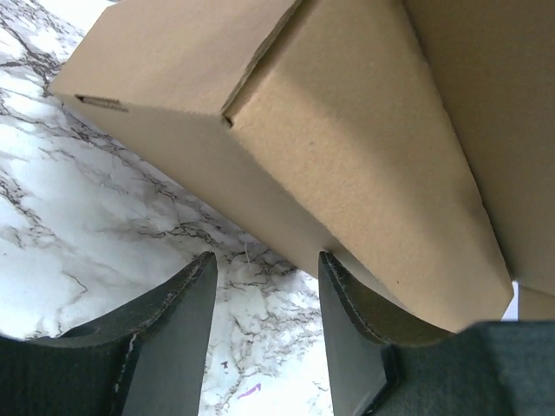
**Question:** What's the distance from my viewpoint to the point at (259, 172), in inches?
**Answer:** 3.9 in

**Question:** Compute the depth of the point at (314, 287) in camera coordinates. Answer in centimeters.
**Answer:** 39.4 cm

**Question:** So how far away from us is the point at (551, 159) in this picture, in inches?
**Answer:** 4.9 in

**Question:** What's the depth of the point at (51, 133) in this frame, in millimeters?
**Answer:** 229 mm

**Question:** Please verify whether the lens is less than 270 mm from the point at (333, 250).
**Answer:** yep

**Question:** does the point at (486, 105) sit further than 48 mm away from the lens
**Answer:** yep

